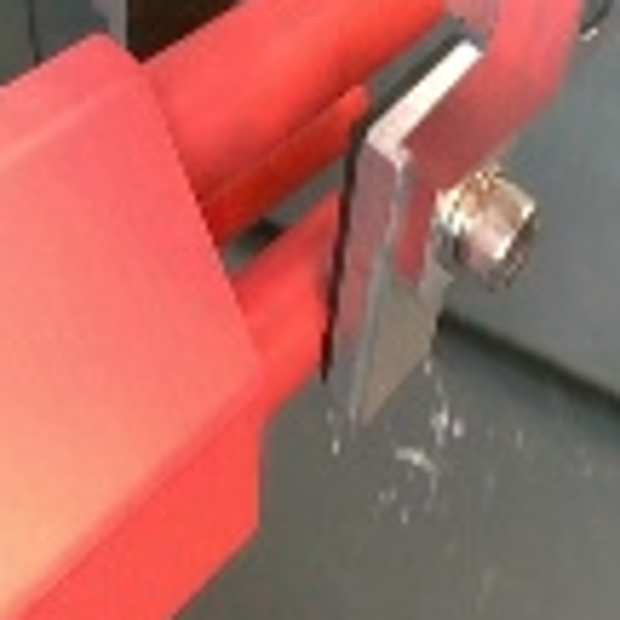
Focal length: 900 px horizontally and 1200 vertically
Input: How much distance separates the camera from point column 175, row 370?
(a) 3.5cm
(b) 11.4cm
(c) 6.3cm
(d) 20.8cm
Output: b
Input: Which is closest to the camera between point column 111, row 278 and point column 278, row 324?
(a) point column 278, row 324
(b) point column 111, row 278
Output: b
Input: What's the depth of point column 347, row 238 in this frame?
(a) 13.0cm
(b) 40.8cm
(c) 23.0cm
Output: a
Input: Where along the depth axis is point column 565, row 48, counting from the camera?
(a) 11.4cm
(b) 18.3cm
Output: a
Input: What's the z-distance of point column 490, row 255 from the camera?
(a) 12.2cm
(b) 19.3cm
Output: a
